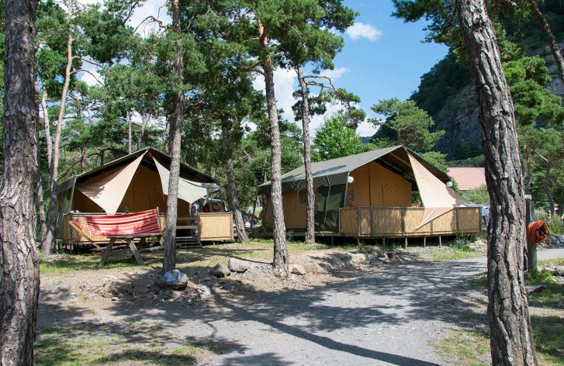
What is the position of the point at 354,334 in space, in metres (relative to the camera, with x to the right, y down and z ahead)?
(0.87, 1.81, 5.46)

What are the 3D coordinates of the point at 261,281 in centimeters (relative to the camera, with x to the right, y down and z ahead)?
(-41, 198, 918)

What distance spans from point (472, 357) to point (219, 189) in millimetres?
11595

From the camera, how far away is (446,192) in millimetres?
16271

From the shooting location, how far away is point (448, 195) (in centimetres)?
1624

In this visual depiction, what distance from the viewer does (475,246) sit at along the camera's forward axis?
1507cm

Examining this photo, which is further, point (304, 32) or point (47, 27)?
point (47, 27)

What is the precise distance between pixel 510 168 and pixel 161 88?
715 cm

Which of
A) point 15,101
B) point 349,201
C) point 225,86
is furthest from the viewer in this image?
point 349,201

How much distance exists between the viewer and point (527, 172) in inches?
1204

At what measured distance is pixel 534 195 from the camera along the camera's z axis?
39.3 m

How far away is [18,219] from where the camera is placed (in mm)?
3741

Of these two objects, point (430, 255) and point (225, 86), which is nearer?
point (225, 86)

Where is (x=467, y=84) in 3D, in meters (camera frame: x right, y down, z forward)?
(27.97, -14.92, 68.76)

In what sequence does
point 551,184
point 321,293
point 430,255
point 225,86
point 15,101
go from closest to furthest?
point 15,101 → point 321,293 → point 225,86 → point 430,255 → point 551,184

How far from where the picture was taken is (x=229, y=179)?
16571 mm

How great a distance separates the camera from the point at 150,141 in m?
29.5

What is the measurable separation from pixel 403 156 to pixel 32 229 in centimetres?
1488

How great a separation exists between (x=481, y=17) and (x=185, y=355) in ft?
14.4

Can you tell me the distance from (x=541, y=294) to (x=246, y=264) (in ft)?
17.7

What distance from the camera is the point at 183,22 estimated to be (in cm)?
1073

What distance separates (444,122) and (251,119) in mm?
61271

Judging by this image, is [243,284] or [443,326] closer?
[443,326]
